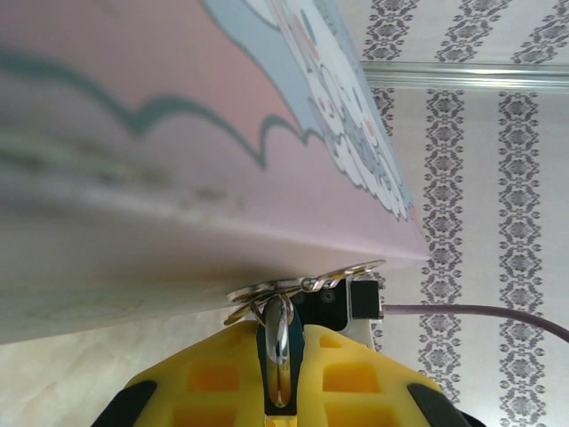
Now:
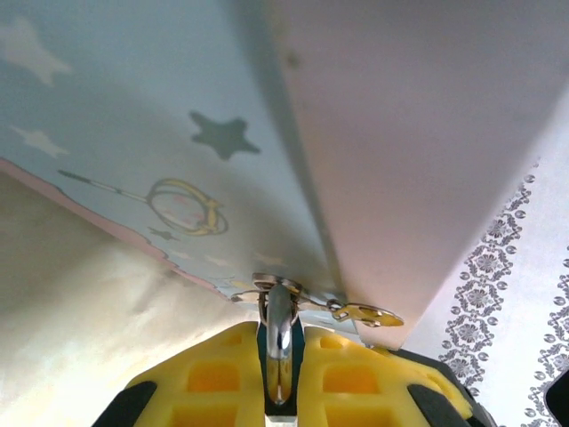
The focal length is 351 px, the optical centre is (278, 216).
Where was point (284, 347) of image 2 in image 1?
moved
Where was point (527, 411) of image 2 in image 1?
hidden
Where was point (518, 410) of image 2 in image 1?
hidden
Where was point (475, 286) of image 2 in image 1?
hidden
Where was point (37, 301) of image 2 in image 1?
out of view
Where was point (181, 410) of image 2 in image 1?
on the gripper
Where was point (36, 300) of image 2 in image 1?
out of view
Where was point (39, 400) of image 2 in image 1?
out of view
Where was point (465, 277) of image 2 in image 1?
hidden
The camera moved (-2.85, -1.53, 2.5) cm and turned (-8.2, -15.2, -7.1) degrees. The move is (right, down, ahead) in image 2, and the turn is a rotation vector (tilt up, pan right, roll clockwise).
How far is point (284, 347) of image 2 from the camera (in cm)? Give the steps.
Same point in image 1: it moved, so can't triangulate
Depth by eye ≈ 7.4 cm
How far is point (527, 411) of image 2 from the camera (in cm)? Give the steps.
Same point in image 1: hidden, so can't triangulate
Depth by eye ≈ 53.9 cm
